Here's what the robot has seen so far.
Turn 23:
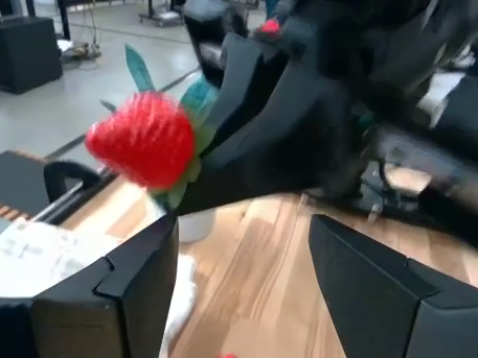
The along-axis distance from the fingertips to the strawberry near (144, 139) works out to 1 centimetre.
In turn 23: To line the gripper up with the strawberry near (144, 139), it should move 3 centimetres left and 3 centimetres up.
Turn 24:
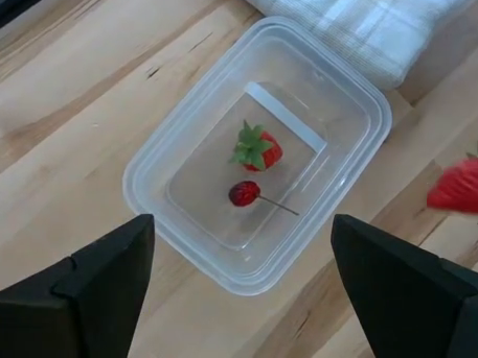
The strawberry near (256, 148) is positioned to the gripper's right.
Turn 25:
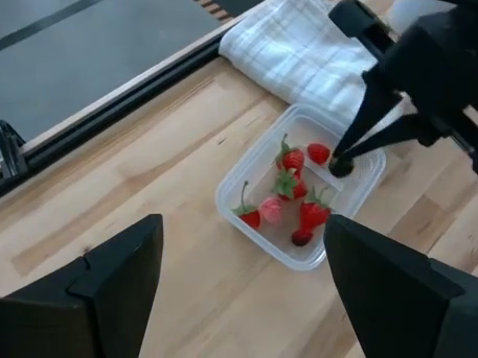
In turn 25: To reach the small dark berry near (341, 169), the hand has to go right.
